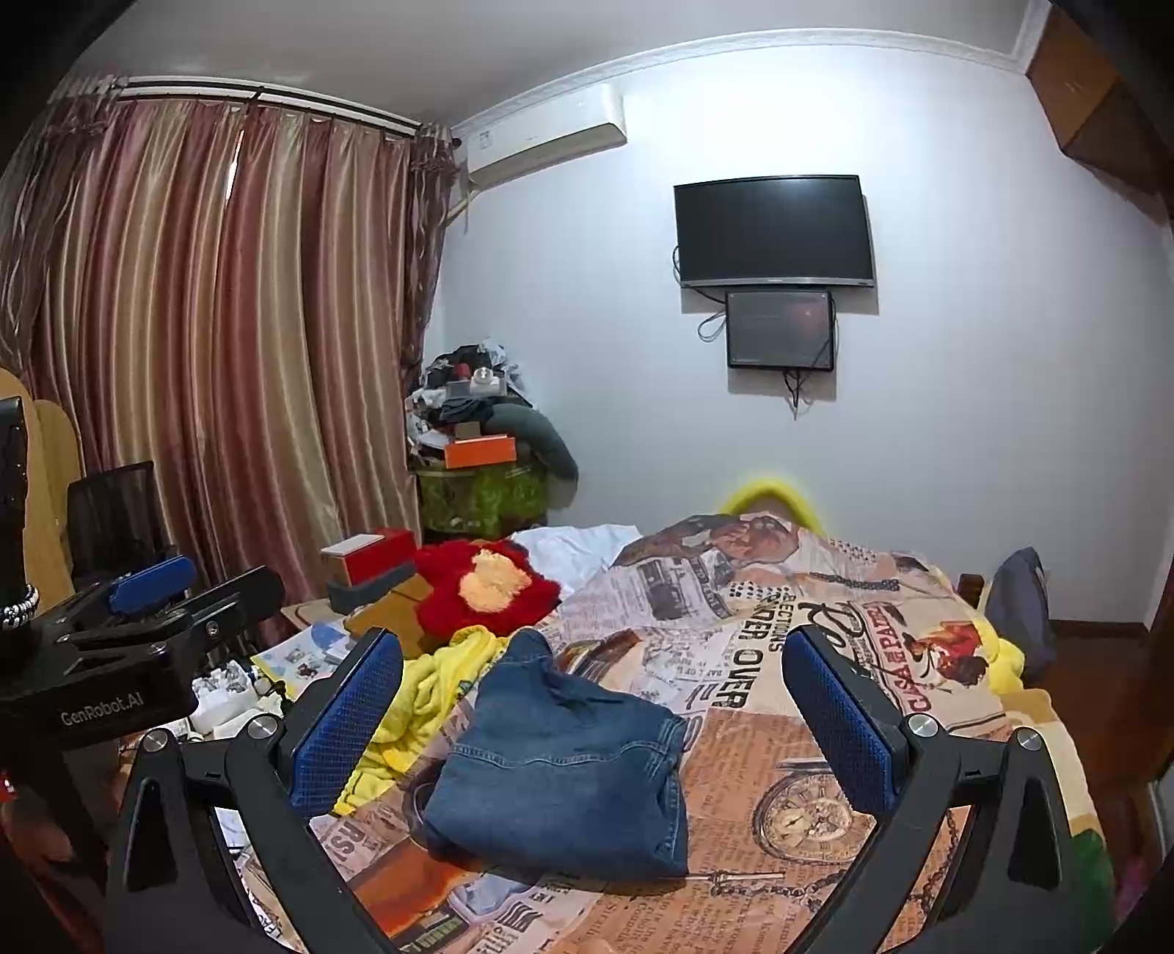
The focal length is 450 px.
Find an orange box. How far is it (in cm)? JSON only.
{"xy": [499, 448], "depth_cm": 177.2}
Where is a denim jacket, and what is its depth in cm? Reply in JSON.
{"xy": [560, 776], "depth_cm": 37.5}
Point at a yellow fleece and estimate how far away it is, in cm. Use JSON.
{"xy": [434, 680], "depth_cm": 54.5}
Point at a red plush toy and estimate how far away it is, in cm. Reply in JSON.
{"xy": [483, 584], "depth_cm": 83.8}
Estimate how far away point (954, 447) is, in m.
1.269
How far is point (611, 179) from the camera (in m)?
1.672
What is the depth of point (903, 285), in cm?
122.6
